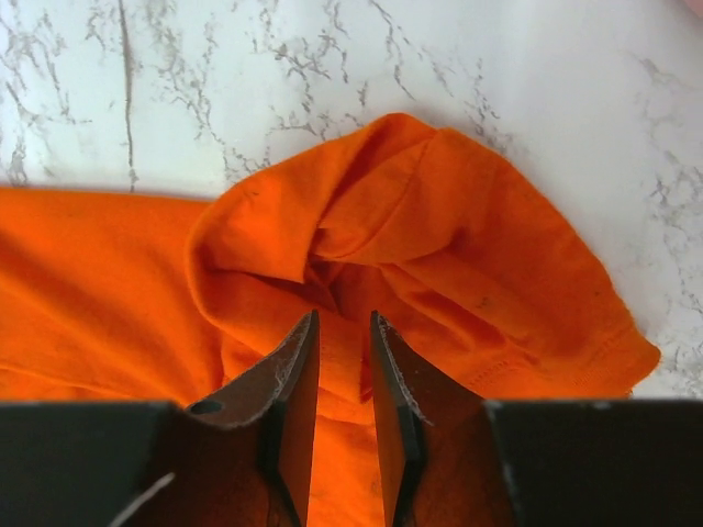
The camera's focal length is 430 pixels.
(1) What distance separates the point at (657, 361) from the camera?
Solution: 165 mm
(2) Of the point at (312, 163) and the point at (441, 392), which one is farther from the camera?
Solution: The point at (312, 163)
(3) From this vantage point, how far off is the point at (327, 349)?
Solution: 175 mm
(4) I'd like the distance from the camera to the point at (621, 221).
Solution: 165 mm
(5) Are the camera and the point at (614, 336) separated by more than 300 mm? (yes/no)
Solution: No
